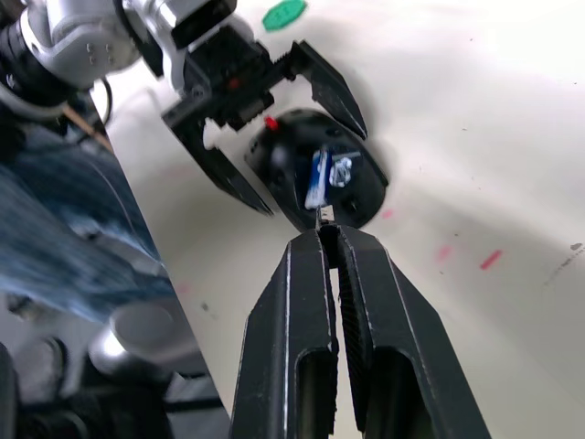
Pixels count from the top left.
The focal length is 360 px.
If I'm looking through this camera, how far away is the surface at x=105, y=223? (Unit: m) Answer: 0.950
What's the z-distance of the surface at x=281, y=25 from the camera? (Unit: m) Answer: 0.351
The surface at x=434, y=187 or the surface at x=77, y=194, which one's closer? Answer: surface at x=434, y=187
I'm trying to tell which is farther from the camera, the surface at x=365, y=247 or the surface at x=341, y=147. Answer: surface at x=341, y=147
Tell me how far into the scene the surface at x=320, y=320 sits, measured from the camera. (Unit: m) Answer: 0.063
